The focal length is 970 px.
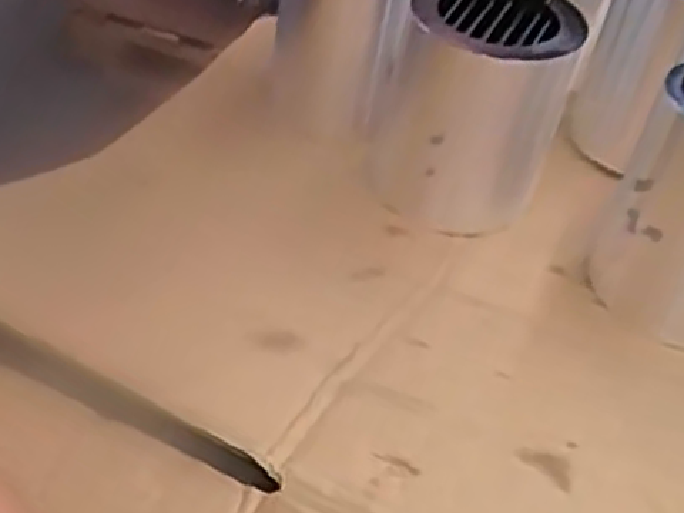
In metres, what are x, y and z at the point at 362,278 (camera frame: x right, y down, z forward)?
(0.009, 0.011, 0.487)

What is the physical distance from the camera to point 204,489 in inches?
12.65

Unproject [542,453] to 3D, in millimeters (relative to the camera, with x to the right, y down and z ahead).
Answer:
(70, 71, 369)

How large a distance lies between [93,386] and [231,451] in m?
0.055

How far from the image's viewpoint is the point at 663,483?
0.374 metres

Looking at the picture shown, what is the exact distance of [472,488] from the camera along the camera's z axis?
0.341 m

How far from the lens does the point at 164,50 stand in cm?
191.3

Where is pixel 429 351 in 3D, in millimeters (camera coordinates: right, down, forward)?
(36, 41, 431)

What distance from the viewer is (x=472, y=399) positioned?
39.3 centimetres

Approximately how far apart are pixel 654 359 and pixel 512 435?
5.37 inches

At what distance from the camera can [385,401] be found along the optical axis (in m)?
0.378

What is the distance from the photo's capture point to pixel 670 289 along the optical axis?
0.487 m

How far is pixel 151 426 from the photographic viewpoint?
33.4cm

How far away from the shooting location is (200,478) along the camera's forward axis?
1.064ft

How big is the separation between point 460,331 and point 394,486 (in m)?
0.137
